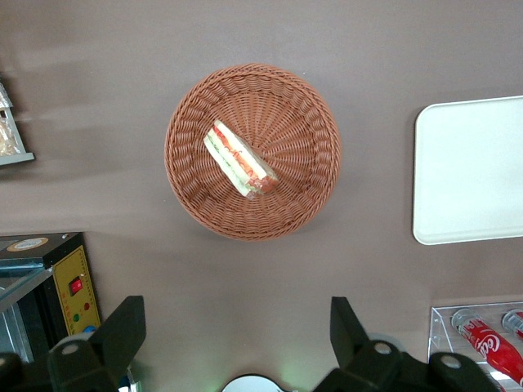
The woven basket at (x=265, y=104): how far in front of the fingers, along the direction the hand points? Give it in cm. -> 41.1 centimetres
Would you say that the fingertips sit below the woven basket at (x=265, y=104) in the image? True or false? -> true
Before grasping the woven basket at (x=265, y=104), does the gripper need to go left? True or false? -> false
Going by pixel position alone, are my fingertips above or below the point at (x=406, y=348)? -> above
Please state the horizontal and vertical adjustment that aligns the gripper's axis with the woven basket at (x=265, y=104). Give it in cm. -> right by 1.8 centimetres, up by 15.2 centimetres
